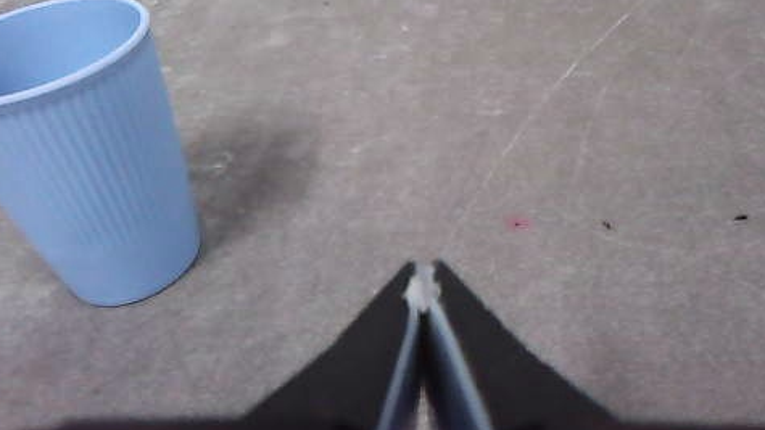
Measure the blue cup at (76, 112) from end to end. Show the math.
Physical span ≈ 12.1 cm
Opposite edges: (0, 17), (193, 258)
Apparent span = sqrt((193 - 0)^2 + (258 - 17)^2) = 309 px
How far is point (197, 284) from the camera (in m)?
0.301
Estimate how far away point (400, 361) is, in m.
0.085
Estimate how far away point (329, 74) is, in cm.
42.7
